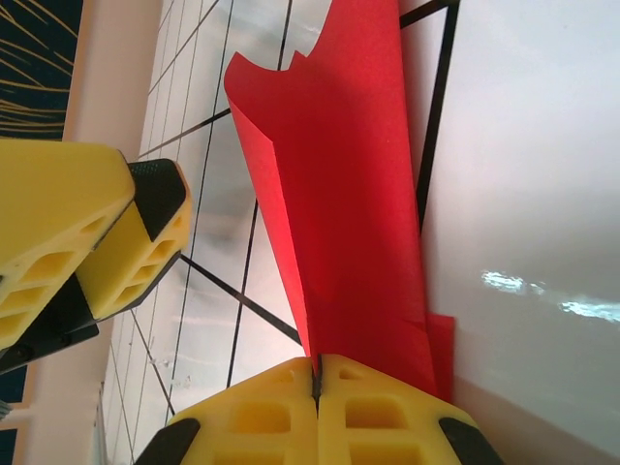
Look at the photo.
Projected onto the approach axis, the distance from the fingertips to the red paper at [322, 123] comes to five centimetres.
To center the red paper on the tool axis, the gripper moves zero centimetres right and five centimetres up.
